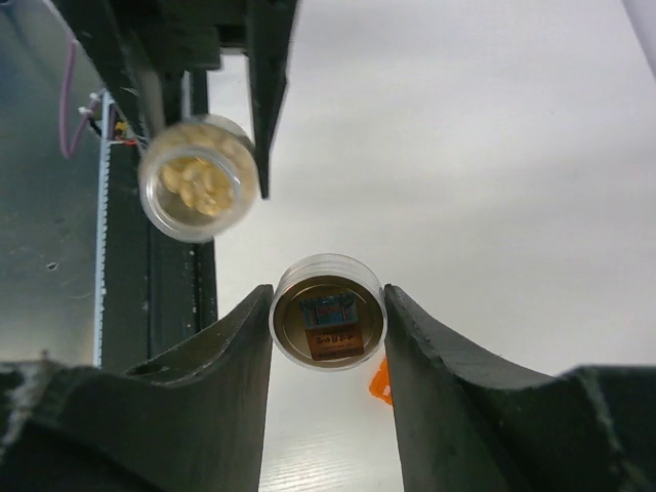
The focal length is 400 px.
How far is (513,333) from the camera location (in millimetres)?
514

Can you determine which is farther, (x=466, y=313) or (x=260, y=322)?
(x=466, y=313)

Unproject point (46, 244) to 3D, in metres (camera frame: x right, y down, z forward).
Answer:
(-0.391, -0.005, 0.542)

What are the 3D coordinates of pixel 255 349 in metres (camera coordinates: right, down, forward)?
(-0.020, 0.027, 0.106)

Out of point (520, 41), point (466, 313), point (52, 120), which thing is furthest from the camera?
point (520, 41)

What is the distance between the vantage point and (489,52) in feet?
2.10

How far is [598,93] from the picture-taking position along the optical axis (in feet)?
2.03

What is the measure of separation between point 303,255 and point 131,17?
37.7cm

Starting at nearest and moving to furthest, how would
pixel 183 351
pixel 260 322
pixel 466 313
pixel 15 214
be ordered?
1. pixel 183 351
2. pixel 260 322
3. pixel 466 313
4. pixel 15 214

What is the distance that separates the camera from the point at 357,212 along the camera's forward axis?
1.839ft

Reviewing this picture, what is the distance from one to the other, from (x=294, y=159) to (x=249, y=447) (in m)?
0.52

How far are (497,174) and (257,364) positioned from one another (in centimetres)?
55.4

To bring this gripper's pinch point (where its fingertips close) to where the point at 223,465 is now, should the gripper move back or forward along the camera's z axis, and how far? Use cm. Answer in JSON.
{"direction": "back", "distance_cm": 7.0}

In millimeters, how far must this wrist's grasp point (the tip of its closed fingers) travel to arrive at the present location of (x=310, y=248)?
397

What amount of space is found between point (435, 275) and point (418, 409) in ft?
1.51

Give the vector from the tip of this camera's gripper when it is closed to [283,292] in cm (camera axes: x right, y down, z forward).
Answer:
(-1.5, -0.2, -1.7)

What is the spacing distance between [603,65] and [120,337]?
2.694 ft

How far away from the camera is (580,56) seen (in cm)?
63.7

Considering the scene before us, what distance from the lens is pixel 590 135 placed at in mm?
597

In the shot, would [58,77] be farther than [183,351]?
Yes

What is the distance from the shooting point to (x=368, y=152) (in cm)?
58.8

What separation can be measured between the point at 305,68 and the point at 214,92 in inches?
5.79

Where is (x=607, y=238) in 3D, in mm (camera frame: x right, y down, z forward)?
(382, -14, 552)

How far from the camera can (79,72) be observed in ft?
2.04

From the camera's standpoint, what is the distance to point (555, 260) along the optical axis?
542 mm

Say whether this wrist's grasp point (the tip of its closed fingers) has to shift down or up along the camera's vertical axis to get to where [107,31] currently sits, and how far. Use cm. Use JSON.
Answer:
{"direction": "up", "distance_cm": 10.7}
